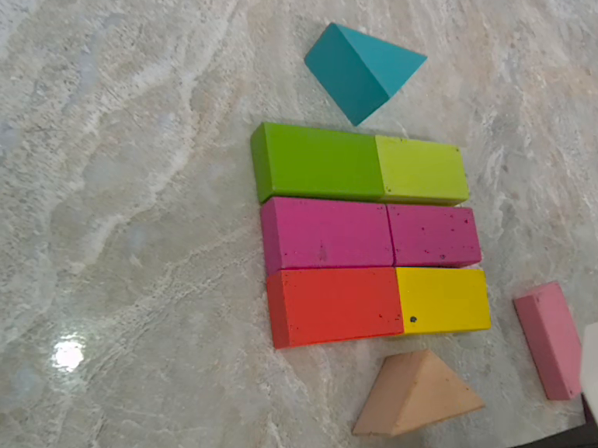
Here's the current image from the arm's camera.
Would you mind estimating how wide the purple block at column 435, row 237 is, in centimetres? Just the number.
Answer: 3.0
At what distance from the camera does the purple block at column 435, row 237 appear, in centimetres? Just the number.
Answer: 26.2
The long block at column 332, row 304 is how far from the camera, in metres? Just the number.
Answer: 0.221
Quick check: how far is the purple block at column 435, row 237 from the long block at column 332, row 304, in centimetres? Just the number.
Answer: 7.2
